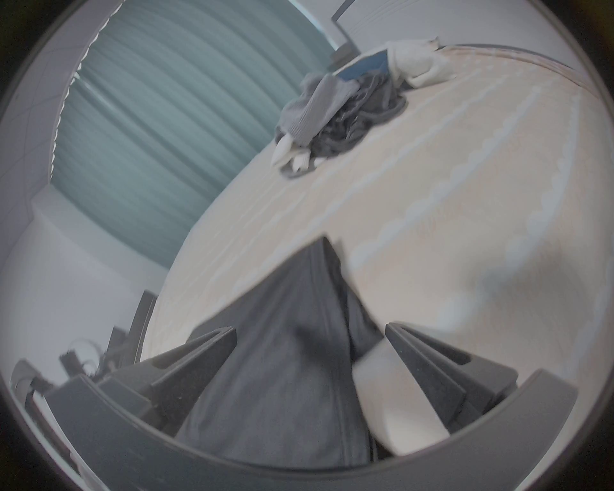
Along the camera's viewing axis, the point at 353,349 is 9.5 centimeters out.
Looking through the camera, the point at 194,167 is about 130.8 centimeters away.
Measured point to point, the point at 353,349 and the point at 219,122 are 169.0 centimeters apart.
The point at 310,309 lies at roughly 12.5 centimeters from the camera.
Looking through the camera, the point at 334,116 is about 22.2 centimeters away.
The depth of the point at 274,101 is 108.6 centimeters.
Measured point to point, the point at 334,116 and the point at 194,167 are 165.1 centimeters apart.
